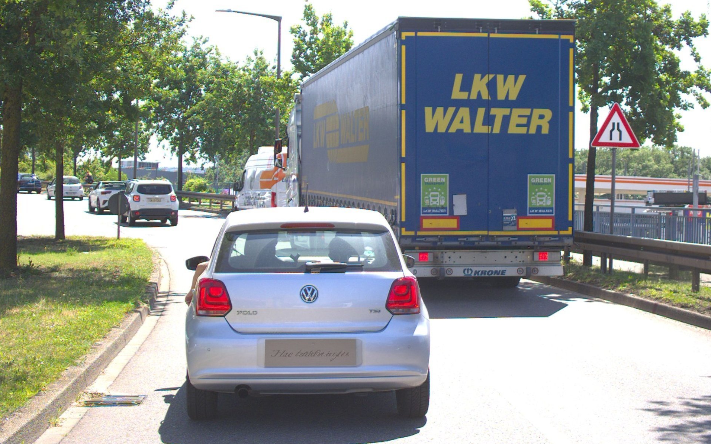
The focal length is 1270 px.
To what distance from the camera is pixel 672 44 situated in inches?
876

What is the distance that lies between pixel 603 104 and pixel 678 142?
2.06 m

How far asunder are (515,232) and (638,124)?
4039mm

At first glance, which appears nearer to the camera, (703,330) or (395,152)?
(703,330)

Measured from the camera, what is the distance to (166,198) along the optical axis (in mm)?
46137

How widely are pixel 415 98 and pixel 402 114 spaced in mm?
870

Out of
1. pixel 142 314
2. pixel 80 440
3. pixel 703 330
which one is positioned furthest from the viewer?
pixel 703 330

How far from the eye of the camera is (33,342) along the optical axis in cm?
1180

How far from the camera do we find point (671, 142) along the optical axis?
23.3 m

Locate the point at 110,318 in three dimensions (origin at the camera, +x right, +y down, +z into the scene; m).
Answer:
(-2.67, 1.05, 13.89)

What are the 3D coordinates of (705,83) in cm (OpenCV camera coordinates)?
(640, -252, 2326)

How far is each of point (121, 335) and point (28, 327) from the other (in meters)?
1.37

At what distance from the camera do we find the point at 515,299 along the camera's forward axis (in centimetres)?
1866

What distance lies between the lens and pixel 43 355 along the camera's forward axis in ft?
35.8

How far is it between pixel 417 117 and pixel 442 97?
507mm

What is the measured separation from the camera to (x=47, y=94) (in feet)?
68.3

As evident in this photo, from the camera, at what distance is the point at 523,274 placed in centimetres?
1823

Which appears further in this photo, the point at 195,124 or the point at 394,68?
the point at 195,124

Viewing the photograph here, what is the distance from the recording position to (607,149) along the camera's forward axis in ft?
67.6

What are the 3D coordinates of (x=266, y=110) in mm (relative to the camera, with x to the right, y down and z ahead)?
(-3972, -4921, 56663)

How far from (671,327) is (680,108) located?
29.2ft

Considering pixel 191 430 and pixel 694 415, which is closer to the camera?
pixel 191 430

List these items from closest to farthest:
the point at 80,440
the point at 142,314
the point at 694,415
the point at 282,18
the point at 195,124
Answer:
the point at 80,440, the point at 694,415, the point at 142,314, the point at 282,18, the point at 195,124
